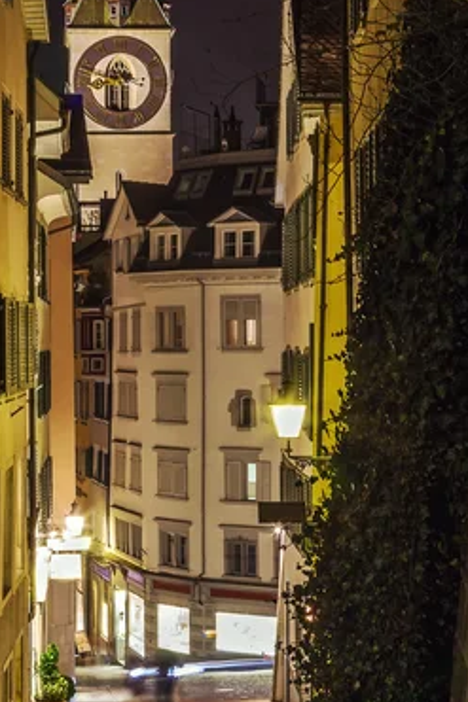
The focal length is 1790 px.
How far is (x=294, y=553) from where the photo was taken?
2994 centimetres

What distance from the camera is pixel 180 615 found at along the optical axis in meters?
58.6

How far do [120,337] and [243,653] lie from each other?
1206 cm

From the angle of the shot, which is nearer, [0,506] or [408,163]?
[408,163]

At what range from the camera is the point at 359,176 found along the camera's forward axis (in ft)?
58.9

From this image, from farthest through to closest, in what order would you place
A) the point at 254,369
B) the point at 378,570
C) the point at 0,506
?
the point at 254,369 → the point at 0,506 → the point at 378,570

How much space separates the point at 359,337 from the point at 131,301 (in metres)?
51.4

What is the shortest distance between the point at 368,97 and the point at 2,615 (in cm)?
1035

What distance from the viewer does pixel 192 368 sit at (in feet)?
188

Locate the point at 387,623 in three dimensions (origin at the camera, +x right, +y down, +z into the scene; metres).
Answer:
(0.77, 1.37, 9.11)

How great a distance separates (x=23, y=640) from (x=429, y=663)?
64.3 feet

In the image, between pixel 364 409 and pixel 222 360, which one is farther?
pixel 222 360

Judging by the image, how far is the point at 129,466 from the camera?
6078cm

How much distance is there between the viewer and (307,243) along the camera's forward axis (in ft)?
89.9

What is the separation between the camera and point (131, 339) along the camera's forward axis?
61301mm

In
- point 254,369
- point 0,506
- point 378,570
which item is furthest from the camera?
point 254,369

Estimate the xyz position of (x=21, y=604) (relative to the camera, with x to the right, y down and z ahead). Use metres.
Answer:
(-3.28, 3.92, 27.84)

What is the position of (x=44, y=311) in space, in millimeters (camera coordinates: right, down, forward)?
(-3865, -810, 36458)

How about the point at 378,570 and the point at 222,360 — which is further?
the point at 222,360

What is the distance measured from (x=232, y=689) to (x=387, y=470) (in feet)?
122

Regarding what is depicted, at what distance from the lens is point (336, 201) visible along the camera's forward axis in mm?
23968

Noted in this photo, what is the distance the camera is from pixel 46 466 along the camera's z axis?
117 feet

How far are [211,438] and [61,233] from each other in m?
17.2
